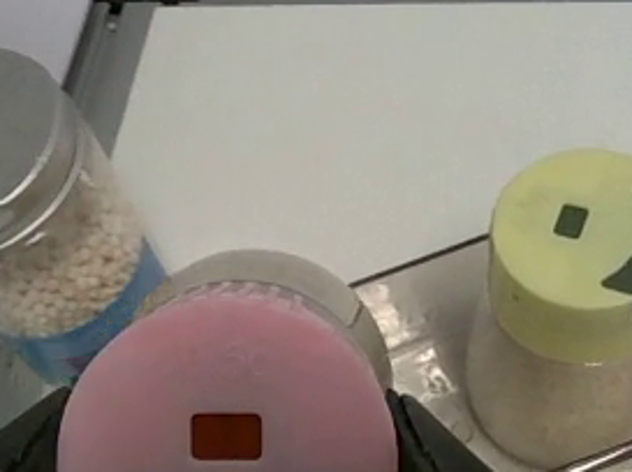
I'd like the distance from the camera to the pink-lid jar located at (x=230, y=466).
11.8cm

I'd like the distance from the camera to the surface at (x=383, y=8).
42.5cm

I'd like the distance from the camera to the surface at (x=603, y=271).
21.9cm

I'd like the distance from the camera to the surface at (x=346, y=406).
11.9cm

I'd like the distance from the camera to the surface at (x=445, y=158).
37.6cm

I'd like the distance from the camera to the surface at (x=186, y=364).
11.8cm

